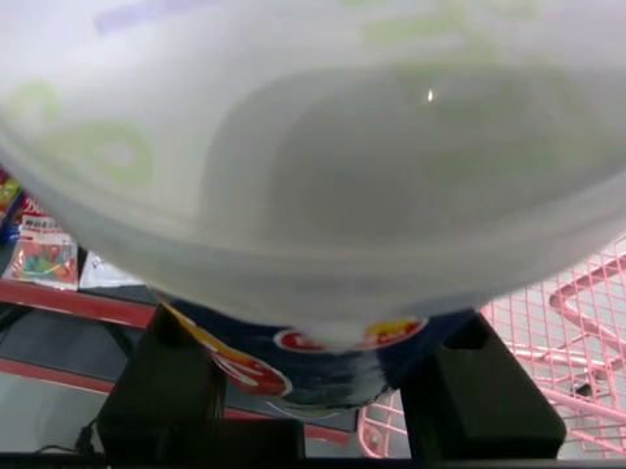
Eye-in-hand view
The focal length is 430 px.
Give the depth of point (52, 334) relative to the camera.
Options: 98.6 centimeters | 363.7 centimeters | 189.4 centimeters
98.6 centimeters
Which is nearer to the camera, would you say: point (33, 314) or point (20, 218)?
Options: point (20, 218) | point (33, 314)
point (20, 218)
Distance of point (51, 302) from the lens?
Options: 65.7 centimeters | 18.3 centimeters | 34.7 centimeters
65.7 centimeters
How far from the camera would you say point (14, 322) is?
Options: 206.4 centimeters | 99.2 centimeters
99.2 centimeters
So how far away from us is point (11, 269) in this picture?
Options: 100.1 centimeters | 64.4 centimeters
64.4 centimeters
